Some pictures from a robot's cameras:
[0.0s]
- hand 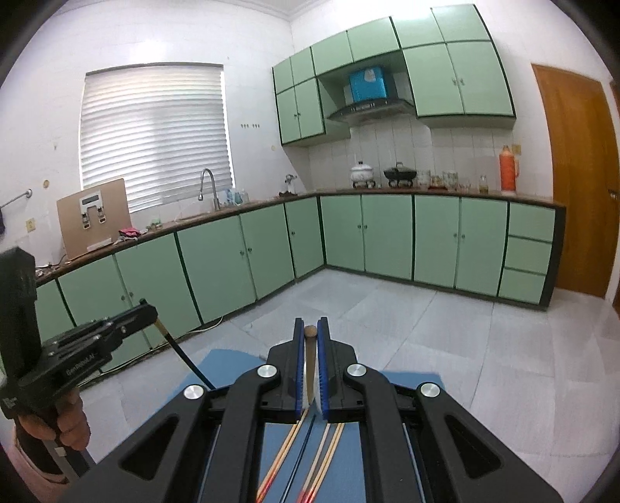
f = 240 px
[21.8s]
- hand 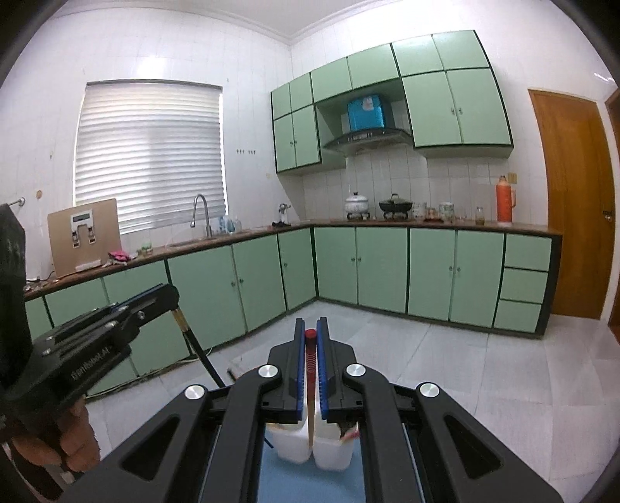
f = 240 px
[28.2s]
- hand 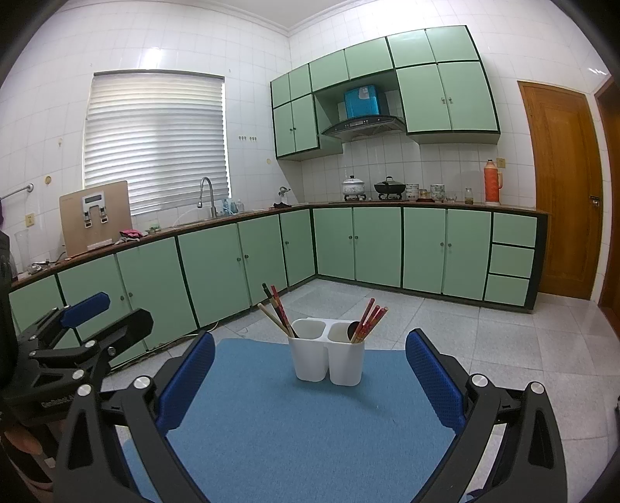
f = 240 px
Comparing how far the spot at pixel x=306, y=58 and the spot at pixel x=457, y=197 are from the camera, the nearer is the spot at pixel x=457, y=197.
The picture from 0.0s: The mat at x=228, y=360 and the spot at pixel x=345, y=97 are 266 cm apart.
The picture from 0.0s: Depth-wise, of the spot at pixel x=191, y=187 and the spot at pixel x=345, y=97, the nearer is the spot at pixel x=191, y=187.
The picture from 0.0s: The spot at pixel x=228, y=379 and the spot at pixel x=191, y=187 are 181 cm apart.
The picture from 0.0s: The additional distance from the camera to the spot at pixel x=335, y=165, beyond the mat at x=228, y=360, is 200 cm.
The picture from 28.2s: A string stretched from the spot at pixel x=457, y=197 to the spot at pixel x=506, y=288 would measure 96 cm.
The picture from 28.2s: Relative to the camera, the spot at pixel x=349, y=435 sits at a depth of 32 cm.
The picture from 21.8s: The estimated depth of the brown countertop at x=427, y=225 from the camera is 152 cm.
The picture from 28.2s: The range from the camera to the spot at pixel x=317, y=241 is 239 cm.
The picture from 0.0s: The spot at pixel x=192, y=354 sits 129 cm from the camera.
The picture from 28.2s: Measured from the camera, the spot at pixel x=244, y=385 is 46 cm away.
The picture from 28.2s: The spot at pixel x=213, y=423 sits 35 cm from the camera.
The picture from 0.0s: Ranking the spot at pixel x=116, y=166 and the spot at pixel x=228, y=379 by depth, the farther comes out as the spot at pixel x=116, y=166.
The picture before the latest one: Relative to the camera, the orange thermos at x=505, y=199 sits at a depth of 114 cm.
